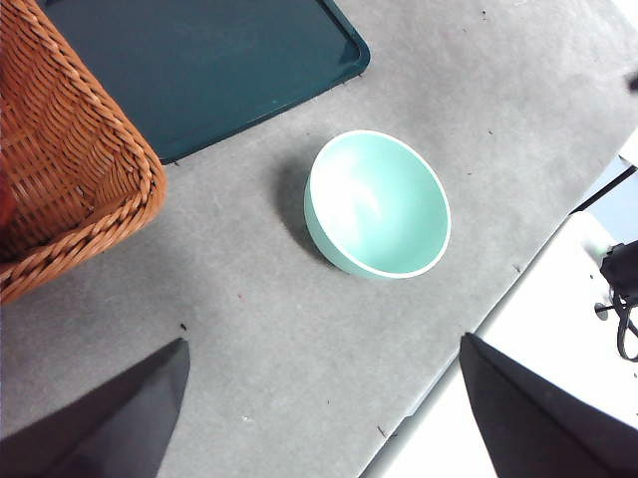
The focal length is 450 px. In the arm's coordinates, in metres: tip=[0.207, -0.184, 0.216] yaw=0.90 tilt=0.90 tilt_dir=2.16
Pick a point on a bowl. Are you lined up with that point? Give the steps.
Bowl: pixel (378, 204)
Spot straight below the gripper: (216, 422)
Error right in the image ≈ 0.122 m
Error up in the image ≈ 0.184 m
Image right, in the arm's axes = (cos(yaw), sin(yaw)) = (cos(0.90), sin(0.90)) = (0.622, 0.783)
Image up, in the arm's axes = (-sin(yaw), cos(yaw)) = (-0.783, 0.622)
Move = error right · image right + error up · image up = 0.122 · (0.622, 0.783) + 0.184 · (-0.783, 0.622) = (-0.068, 0.210) m
Target = tip + move = (0.207, -0.184) + (-0.068, 0.210) = (0.139, 0.026) m
Distance to move = √((-0.068)² + 0.210²) = 0.221 m
Lined up (within 0.02 m)? 0.221 ≥ 0.02, so no
